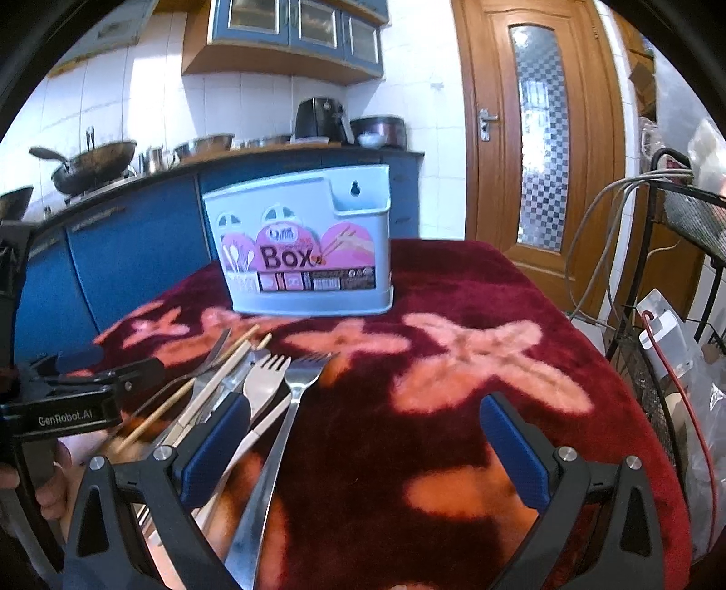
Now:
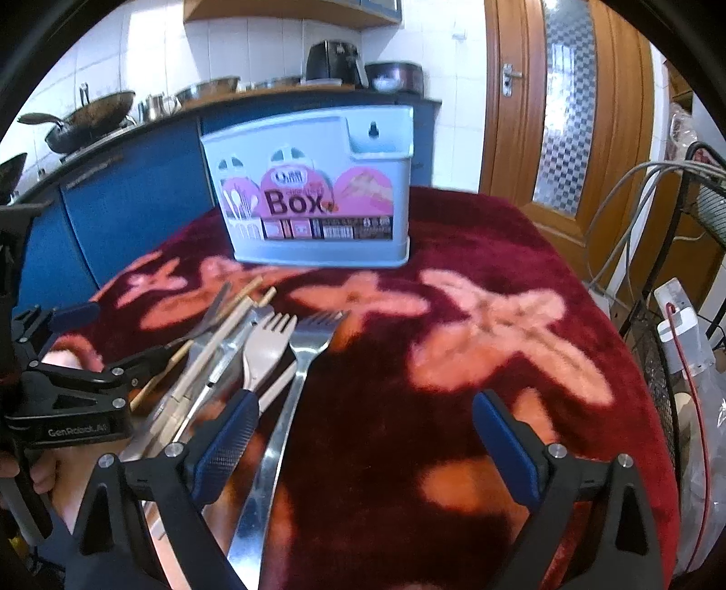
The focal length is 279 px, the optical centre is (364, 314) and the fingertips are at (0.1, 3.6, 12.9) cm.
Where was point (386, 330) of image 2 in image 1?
[371, 366]
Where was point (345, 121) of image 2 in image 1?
[328, 182]
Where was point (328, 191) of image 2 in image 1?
[316, 246]
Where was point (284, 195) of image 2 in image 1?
[278, 250]
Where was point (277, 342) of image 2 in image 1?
[273, 379]
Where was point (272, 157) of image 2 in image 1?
[266, 215]
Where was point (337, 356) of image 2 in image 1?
[326, 389]
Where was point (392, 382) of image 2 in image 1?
[376, 409]
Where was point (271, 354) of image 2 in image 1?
[267, 389]
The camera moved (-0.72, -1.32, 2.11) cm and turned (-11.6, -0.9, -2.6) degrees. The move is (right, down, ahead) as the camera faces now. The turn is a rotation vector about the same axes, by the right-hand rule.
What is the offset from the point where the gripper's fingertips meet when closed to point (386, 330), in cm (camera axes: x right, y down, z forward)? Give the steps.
Same point in image 1: (371, 366)
Lens distortion: small
Without the rotation = (371, 366) rotated by (11.6, 0.9, 2.6) degrees = (374, 309)
Parallax in y = 309 − 330 = -21 px
Pixels from centre = 309 − 314 = -5 px
Depth = (focal length × move down − pixels from centre × move ahead) / parallax = (279 × (-1.32) − (-5) × 2.11) / (-21) = (-368.28 − (-10.55)) / (-21) = -357.73 / (-21) = 17.0 cm
Right of the camera = (x − centre x) × depth / focal length = (386 − 364) × 17.0 / 279 = 1.3 cm
Down from the camera = (y − centre y) × depth / focal length = (330 − 314) × 17.0 / 279 = 1.0 cm
Offset = (right, down, depth) − fingertips = (1.3, 1.0, 17.0) − (0.1, 3.6, 12.9) = (1.2, -2.6, 4.1) cm
Would the fingertips close on that exact spot? no
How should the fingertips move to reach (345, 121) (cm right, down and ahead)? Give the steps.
Same point in image 1: (328, 182)
Lens distortion: too large to triangulate
Depth by eye ≈ 17.1 cm
Right of the camera ≈ -1.4 cm
Down from the camera ≈ -14.4 cm
Offset = (right, down, depth) − fingertips = (-1.4, -14.4, 17.1) − (0.1, 3.6, 12.9) = (-1.5, -18.0, 4.2) cm
Would the fingertips close on that exact spot? no
